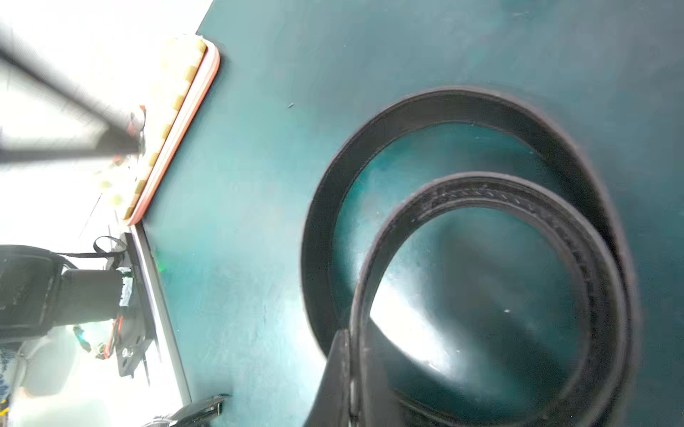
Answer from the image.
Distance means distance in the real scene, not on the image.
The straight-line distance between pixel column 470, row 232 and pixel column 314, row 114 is 175 mm.
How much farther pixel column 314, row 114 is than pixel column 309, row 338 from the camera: 54 mm.
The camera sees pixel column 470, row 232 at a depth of 141 mm.
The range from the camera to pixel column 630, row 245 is 109 mm.
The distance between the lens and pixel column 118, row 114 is 113 mm.
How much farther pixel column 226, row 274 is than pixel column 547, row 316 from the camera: 134 mm.
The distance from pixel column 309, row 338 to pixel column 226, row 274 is 122 mm.
